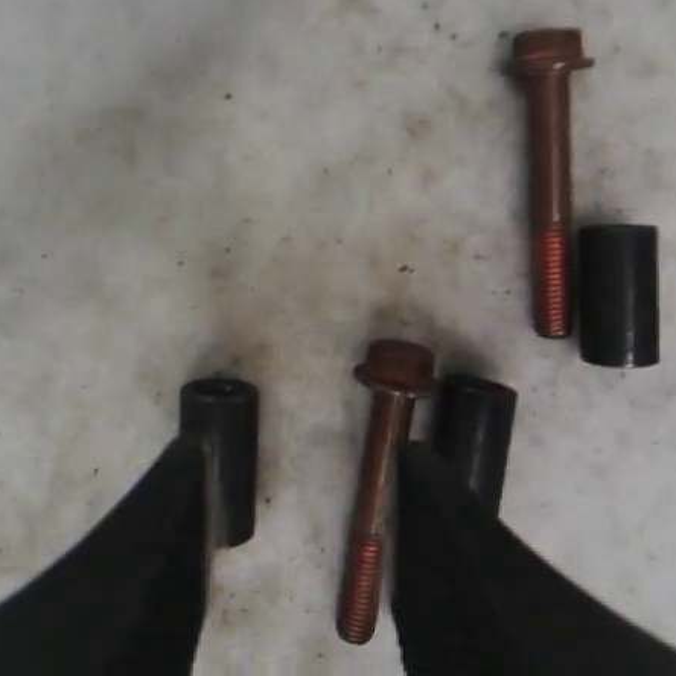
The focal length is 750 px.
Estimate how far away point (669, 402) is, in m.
0.20
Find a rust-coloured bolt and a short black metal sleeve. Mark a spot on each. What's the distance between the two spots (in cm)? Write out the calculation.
Rust-coloured bolt: pixel (398, 367), depth ~ 16.9 cm
Short black metal sleeve: pixel (218, 408), depth ~ 16.0 cm
Difference across the image ~ 4.0 cm
Depth difference = 16.9 - 16.0 = 0.9 cm
Distance = sqrt(difference across the image**2 + depth difference**2) = sqrt(4.0**2 + 0.9**2) = 4.1 cm
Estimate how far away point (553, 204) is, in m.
0.18
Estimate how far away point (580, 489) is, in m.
0.20
